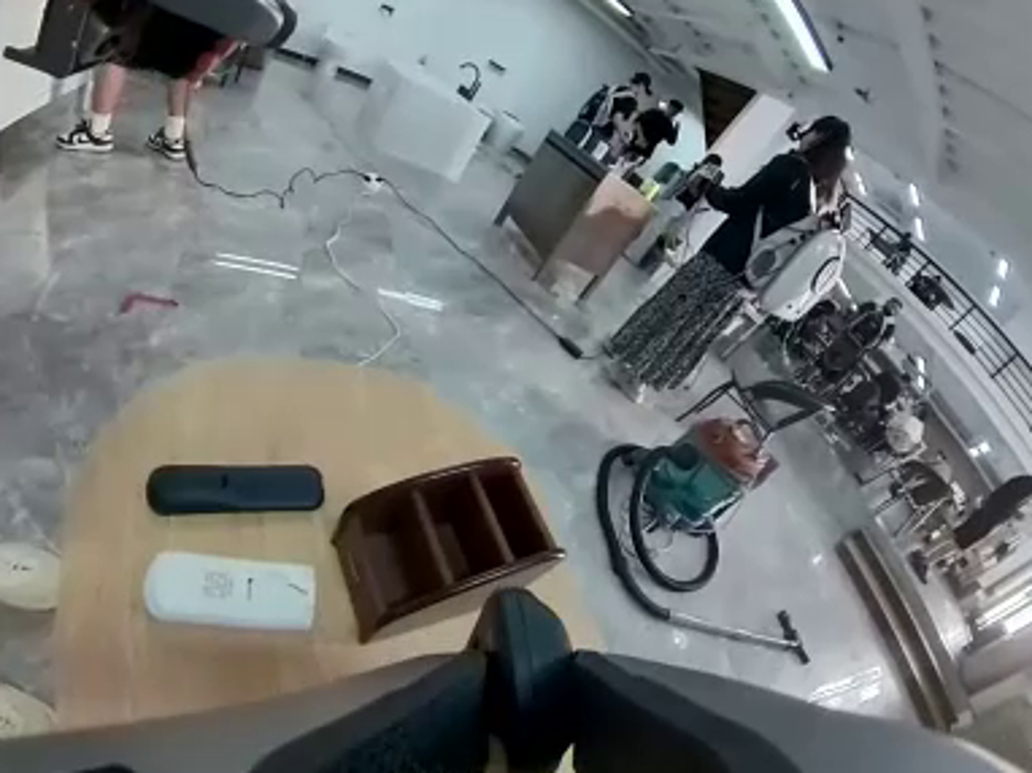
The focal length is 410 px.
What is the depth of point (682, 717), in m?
0.070
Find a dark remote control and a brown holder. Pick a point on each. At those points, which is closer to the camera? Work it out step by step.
Dark remote control: pixel (176, 487), depth ≈ 27.7 cm
Brown holder: pixel (428, 544), depth ≈ 31.1 cm
Compare the depths: 27.7 < 31.1
Closer: dark remote control
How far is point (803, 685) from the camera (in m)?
1.399
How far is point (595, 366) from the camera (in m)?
2.062
